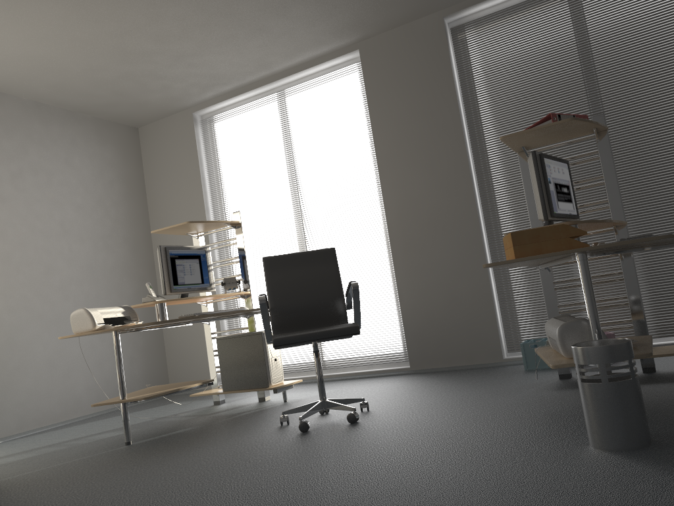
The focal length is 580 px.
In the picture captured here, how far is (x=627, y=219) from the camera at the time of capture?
4306 millimetres

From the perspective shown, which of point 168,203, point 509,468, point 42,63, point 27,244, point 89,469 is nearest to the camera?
point 509,468

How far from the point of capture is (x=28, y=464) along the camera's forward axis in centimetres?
349

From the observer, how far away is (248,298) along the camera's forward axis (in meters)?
4.78

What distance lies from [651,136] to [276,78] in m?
3.34

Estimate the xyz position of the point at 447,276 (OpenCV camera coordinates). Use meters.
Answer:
(0.92, 0.19, 4.87)

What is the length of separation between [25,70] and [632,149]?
486cm

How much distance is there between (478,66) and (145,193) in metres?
3.81

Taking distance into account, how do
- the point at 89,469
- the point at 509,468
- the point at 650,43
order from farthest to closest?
the point at 650,43, the point at 89,469, the point at 509,468

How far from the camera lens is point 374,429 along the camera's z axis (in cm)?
301

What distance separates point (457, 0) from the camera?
4.80 m

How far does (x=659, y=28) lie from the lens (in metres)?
4.22

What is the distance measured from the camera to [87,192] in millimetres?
5829

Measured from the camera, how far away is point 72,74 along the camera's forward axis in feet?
16.7

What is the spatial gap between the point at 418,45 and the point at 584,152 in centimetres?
166

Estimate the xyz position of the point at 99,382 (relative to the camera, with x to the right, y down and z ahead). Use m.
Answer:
(-2.26, 1.23, 5.55)

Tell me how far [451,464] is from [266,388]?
238 cm

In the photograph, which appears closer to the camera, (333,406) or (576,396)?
(576,396)

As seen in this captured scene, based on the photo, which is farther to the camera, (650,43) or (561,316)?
(650,43)

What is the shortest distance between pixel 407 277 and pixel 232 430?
2100 mm

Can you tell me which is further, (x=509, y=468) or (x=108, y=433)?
(x=108, y=433)

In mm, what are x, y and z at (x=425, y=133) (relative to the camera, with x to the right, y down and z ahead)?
(755, -1019, 4978)

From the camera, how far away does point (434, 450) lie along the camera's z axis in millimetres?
2424
